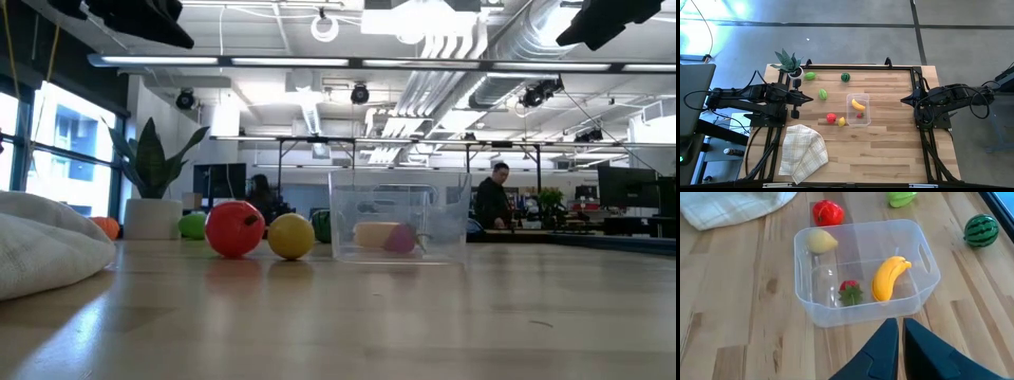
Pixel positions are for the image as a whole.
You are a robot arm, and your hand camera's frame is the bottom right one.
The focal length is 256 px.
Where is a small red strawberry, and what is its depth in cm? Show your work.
Location: (850, 292)
Edges: (839, 293), (862, 293)
Size in pixels = 862 − 839 = 23 px
Real size ≈ 3.8 cm
Depth = focal length × real size / size in pixels = 256 × 3.8 / 23 = 42.3 cm
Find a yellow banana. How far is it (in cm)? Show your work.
Location: (890, 277)
Edges: (876, 270), (895, 282)
Size in pixels = √((895 − 876)² + (282 − 270)²) = 22 px
Real size ≈ 3.6 cm
Depth = focal length × real size / size in pixels = 256 × 3.6 / 22 = 41.9 cm
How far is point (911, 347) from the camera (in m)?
0.09
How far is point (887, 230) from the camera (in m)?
0.45
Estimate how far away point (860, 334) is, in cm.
38.3
